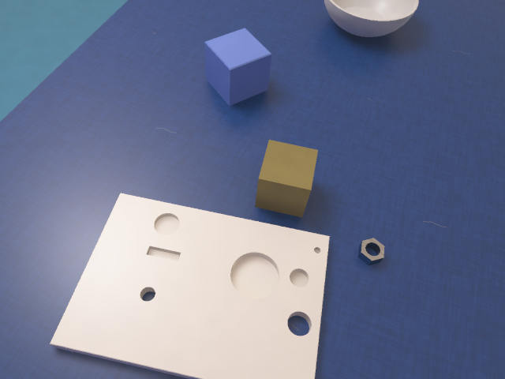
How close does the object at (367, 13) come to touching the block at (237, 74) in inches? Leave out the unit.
5
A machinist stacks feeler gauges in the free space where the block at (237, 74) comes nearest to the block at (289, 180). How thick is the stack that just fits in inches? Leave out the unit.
4
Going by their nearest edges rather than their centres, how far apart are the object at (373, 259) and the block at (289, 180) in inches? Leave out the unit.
2
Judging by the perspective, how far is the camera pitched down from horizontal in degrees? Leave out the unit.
55
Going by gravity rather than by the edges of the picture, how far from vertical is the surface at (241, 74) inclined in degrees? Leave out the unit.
0
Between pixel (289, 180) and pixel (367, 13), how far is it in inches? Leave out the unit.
13
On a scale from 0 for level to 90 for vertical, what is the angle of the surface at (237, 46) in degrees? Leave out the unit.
0
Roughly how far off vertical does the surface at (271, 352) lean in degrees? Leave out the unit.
90
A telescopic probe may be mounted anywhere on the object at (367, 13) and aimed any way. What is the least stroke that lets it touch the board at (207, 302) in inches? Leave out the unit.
11
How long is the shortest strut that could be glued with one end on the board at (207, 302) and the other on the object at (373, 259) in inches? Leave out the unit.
1
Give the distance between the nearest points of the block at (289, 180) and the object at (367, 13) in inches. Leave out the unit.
9
